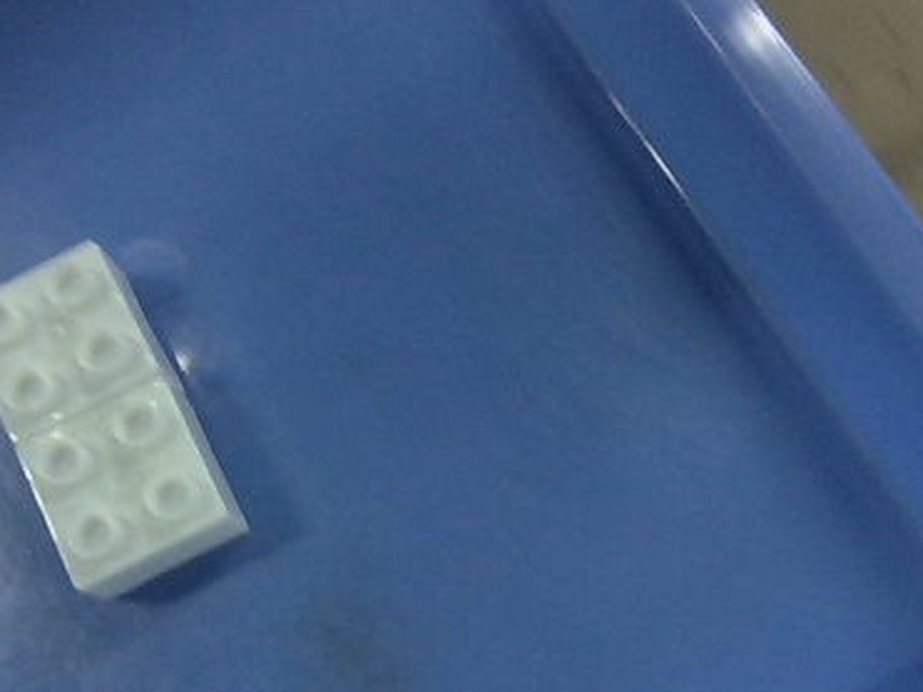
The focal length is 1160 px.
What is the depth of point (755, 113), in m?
0.229
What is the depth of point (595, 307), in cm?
24.9
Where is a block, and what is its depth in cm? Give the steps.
Location: (80, 379)
Edges: (25, 271), (166, 568)
Span in the image = √((166 − 25)² + (568 − 271)²) = 329 px
Physical span ≈ 6.7 cm
Depth = focal length × physical span / span in the image = 1160 × 6.7 / 329 = 23.6 cm
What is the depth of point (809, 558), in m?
0.235
